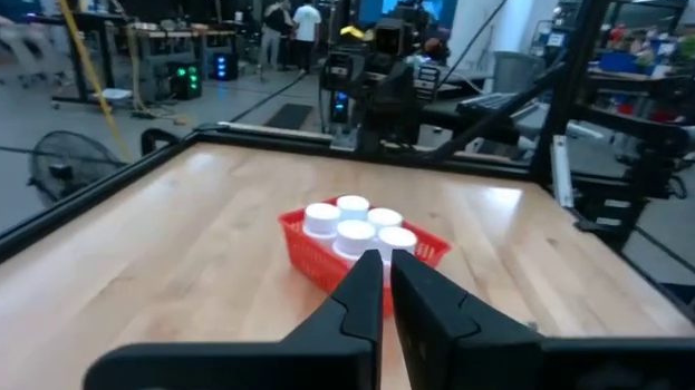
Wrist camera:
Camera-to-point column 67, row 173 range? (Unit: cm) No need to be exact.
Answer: 138 cm
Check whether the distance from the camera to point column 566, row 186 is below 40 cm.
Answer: no
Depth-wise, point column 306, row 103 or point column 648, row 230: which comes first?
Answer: point column 648, row 230
